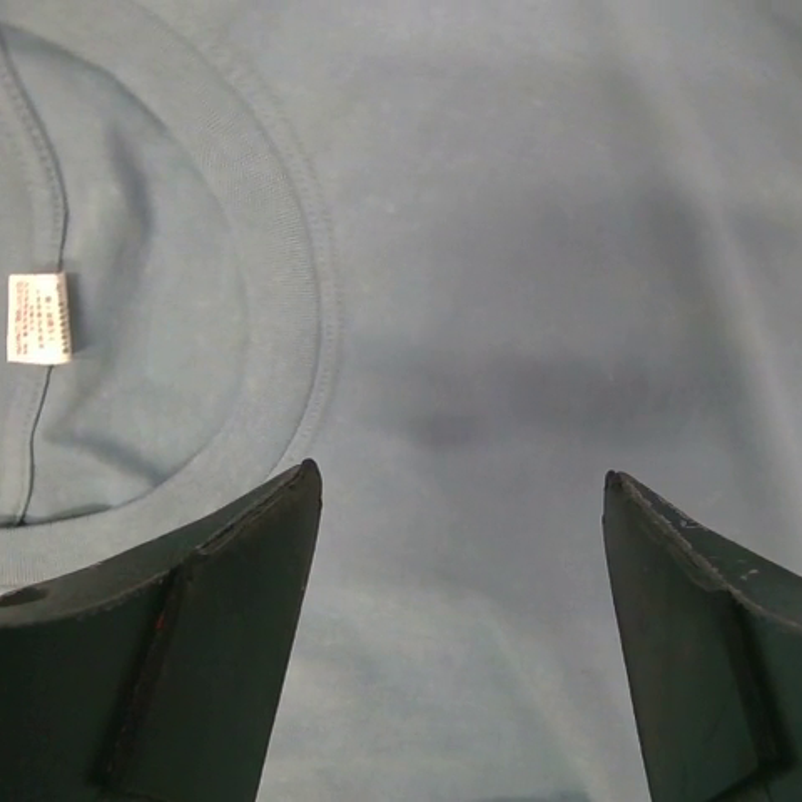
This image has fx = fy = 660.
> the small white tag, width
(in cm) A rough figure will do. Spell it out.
two centimetres
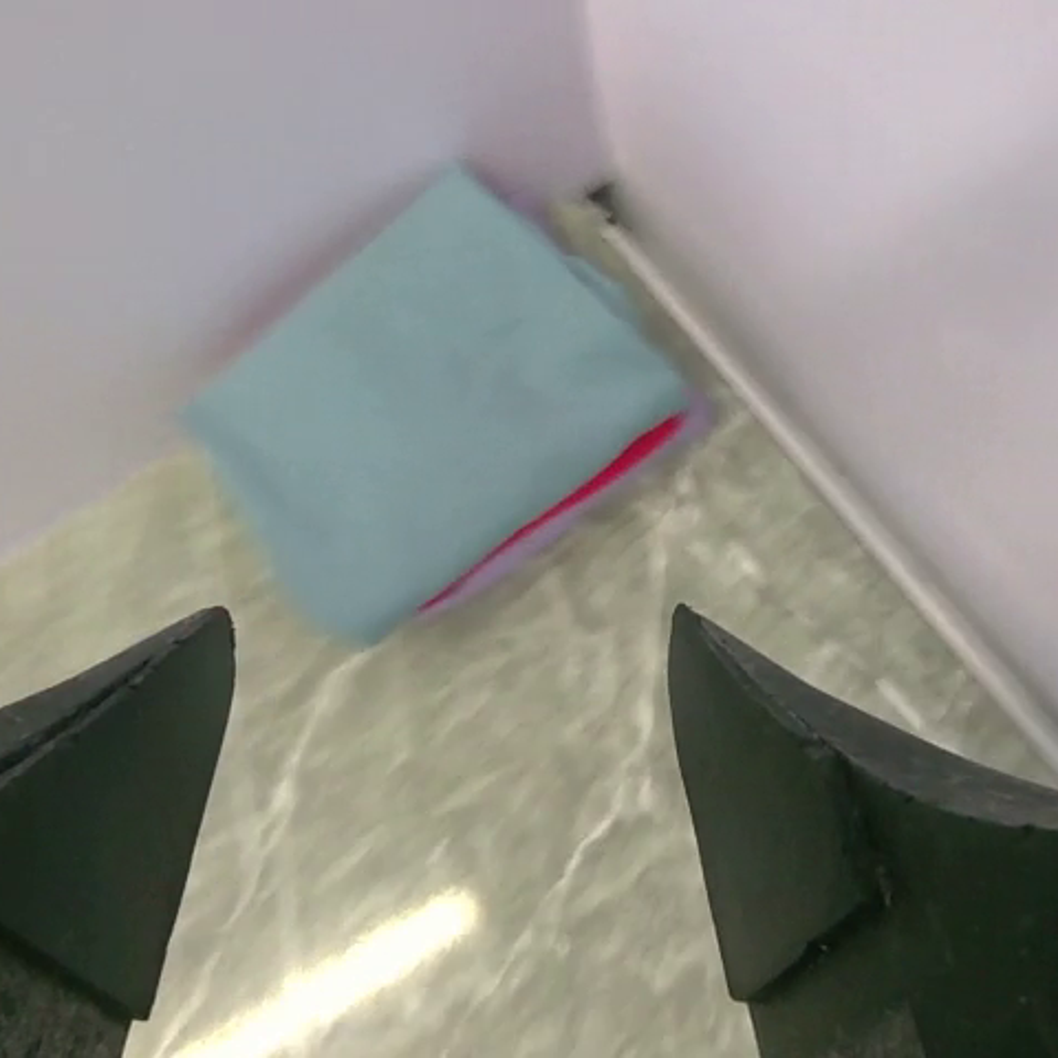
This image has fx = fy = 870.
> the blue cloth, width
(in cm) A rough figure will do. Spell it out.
twenty-five centimetres
